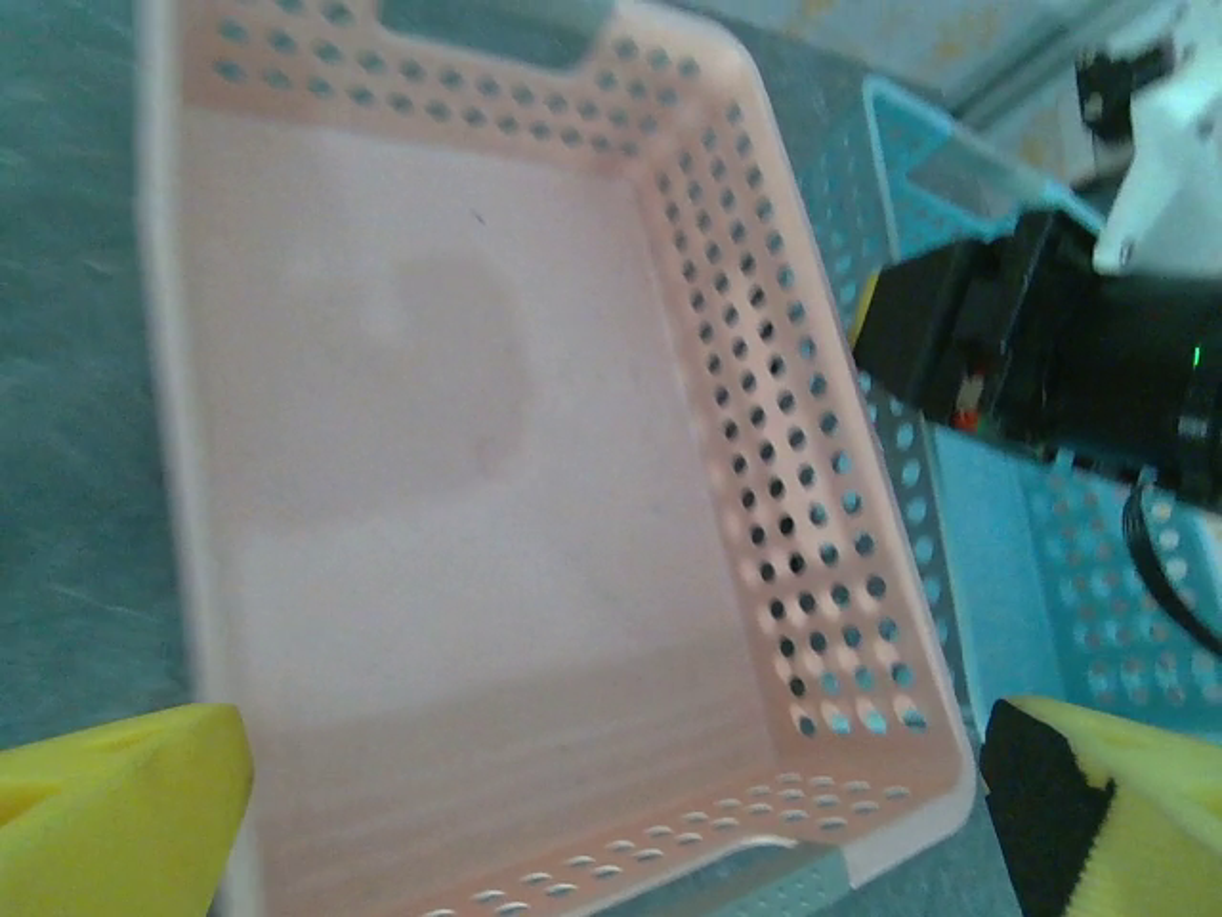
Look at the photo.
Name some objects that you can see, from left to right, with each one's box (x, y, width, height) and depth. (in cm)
pink plastic basket: [143, 0, 833, 917]; 27.2 cm
blue plastic basket: [865, 78, 357, 658]; 41.8 cm

